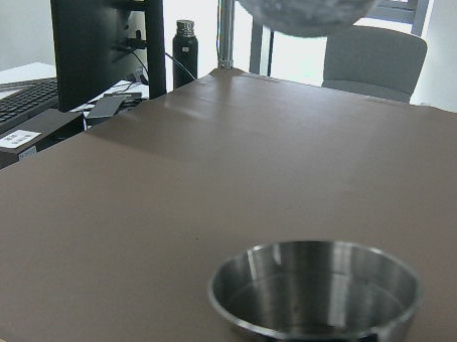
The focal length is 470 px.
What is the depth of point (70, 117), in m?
1.021
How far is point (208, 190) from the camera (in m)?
0.709
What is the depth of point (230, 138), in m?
0.895
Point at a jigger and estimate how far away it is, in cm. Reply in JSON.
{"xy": [318, 312], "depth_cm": 16.0}
